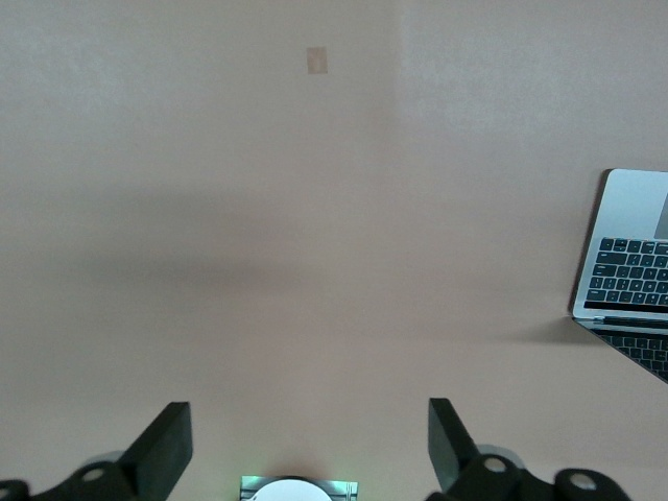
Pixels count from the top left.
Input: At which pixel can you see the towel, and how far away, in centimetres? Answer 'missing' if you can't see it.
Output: missing
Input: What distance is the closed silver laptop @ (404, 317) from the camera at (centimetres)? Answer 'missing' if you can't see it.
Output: missing
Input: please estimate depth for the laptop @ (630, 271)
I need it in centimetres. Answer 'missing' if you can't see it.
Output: roughly 55.5 cm
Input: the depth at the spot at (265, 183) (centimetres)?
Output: roughly 52.6 cm
